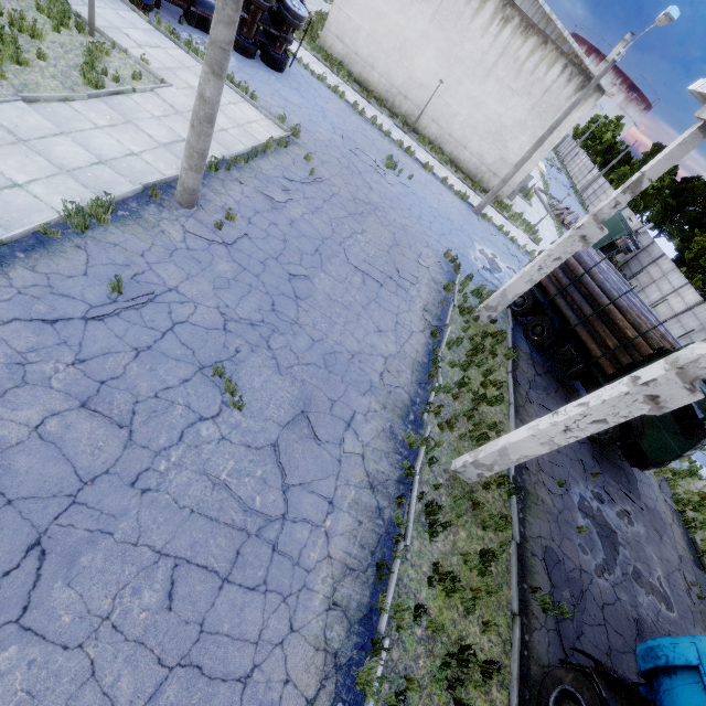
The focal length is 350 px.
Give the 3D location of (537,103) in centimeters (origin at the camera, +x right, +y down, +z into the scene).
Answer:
(1140, -1542, 2178)

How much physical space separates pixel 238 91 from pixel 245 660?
56.9ft

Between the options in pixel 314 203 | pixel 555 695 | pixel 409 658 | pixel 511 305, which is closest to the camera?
pixel 409 658

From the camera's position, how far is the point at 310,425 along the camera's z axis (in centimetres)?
732

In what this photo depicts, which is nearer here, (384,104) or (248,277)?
(248,277)

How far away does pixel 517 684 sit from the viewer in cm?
639

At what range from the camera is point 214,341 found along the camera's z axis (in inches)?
285

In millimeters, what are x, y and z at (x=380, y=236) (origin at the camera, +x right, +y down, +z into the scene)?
(1036, -4461, 13531)

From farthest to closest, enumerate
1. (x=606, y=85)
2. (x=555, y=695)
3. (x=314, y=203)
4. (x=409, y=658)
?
(x=606, y=85) > (x=314, y=203) > (x=555, y=695) > (x=409, y=658)

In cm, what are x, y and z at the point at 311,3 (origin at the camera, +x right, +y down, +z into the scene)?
(-365, -3082, 3116)

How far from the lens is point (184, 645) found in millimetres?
4535

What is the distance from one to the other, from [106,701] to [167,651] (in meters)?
0.66

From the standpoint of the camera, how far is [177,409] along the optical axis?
20.0 ft

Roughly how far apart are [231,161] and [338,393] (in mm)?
8244

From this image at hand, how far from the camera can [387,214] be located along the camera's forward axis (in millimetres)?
15008

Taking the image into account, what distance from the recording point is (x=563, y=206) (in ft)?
115

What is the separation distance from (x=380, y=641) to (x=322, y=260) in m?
9.07

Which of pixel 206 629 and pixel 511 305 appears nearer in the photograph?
pixel 206 629

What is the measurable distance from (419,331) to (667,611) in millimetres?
10569

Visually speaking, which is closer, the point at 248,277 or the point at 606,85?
the point at 248,277

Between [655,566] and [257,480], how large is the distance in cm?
1278

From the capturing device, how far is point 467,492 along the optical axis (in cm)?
854

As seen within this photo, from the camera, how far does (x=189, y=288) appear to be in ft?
25.1
